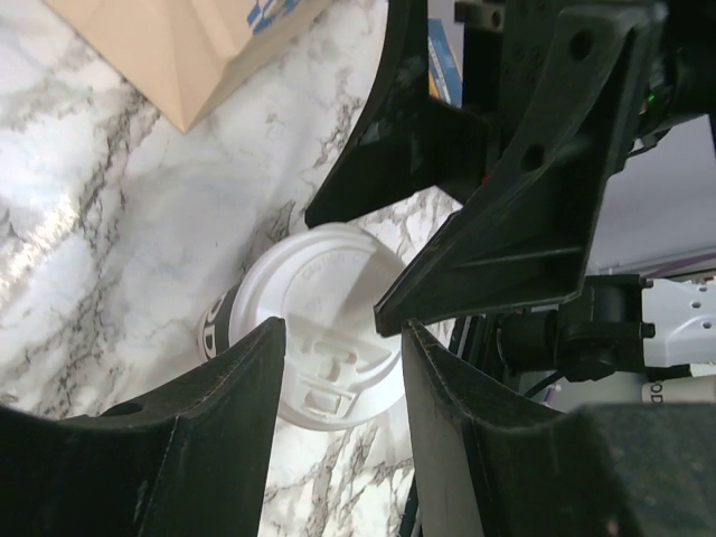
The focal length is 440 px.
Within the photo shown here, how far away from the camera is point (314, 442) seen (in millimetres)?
305

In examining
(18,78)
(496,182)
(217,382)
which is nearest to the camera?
(217,382)

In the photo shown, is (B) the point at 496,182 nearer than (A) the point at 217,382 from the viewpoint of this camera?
No

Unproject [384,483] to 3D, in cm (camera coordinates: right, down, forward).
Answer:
(1.8, 16.3, 33.9)

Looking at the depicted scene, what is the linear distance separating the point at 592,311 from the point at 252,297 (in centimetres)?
32.5

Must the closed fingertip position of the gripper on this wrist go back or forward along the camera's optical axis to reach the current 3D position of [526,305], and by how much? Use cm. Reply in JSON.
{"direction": "forward", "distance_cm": 2.2}

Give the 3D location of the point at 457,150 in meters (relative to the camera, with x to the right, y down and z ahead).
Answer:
(0.049, -0.064, 0.225)

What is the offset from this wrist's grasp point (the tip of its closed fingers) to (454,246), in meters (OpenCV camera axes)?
(0.039, -0.028, 0.002)

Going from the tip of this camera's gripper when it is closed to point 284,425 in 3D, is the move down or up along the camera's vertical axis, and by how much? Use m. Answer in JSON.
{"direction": "down", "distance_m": 0.083}

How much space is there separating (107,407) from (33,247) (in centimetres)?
9.0

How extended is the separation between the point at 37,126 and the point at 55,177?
0.092 feet

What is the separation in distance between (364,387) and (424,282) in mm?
57

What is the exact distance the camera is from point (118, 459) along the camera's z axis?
0.05 metres

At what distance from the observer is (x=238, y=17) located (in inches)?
8.33

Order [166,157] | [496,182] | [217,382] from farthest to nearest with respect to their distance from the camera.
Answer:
[166,157] → [496,182] → [217,382]

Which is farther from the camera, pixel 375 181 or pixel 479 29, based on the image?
pixel 375 181

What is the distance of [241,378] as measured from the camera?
0.10 metres

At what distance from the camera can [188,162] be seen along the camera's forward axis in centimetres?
28.4

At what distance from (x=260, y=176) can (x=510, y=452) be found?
302mm

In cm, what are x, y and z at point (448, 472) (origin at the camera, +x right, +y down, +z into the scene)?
(1.5, 3.4, 7.4)

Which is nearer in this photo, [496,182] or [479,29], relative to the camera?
[496,182]

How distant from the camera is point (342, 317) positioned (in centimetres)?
18.5

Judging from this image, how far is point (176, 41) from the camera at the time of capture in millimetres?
239

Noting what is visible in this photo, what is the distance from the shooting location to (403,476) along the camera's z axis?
35.4cm

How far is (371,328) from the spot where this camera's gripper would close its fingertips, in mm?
42

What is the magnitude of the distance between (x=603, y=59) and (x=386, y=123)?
4.63 inches

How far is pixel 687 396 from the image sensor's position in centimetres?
69.4
